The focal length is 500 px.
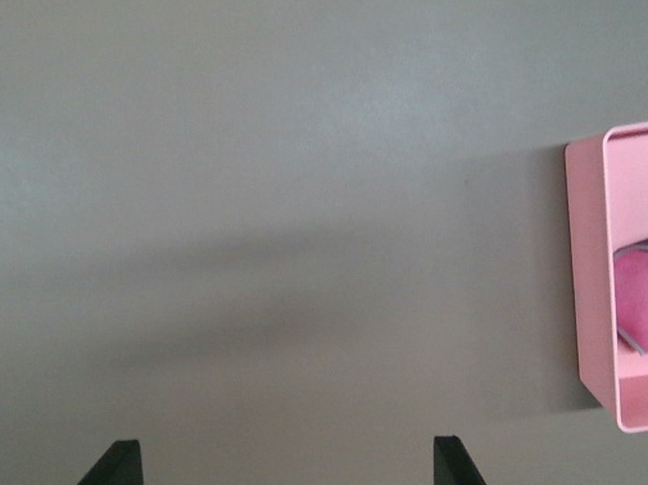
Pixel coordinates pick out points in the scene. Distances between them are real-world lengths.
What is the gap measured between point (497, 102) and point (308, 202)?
243 mm

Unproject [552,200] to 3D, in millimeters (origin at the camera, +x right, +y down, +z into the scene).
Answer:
(268, -49, 584)

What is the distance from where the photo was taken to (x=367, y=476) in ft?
2.089

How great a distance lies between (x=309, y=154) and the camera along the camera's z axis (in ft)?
1.903

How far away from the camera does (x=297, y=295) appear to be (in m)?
0.604

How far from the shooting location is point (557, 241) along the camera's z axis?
0.591 m

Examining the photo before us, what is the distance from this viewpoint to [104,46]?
1.855 ft

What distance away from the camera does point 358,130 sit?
1.888 feet

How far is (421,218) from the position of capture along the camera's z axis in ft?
1.931

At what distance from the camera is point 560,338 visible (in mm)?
608

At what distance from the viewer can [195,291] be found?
0.605 meters

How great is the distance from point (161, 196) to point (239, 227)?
0.099 meters

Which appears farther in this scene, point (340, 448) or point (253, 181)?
point (340, 448)

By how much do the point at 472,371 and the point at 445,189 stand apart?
23.0cm

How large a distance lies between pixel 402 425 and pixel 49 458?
1.531ft

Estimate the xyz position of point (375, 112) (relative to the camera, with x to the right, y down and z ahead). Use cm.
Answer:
(5.8, -14.8, 57.2)

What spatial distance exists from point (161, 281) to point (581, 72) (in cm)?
54.5

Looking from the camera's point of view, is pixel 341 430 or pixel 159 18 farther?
pixel 341 430

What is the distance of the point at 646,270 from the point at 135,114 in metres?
0.615

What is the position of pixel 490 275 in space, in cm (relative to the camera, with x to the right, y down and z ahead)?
(20.1, 4.0, 59.7)

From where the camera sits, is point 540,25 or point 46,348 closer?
point 540,25
